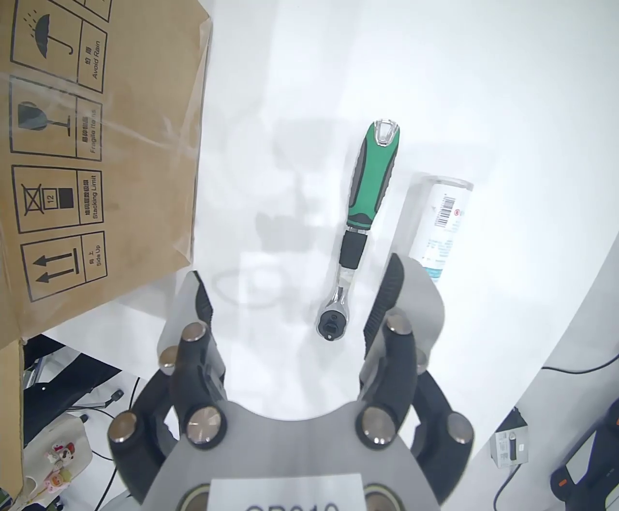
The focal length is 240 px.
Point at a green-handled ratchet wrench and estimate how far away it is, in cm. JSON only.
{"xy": [379, 148], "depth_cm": 18.8}
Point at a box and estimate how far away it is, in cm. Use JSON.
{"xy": [102, 84], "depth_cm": 13.0}
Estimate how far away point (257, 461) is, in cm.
5.1
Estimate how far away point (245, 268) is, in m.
0.26
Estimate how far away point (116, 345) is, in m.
0.33
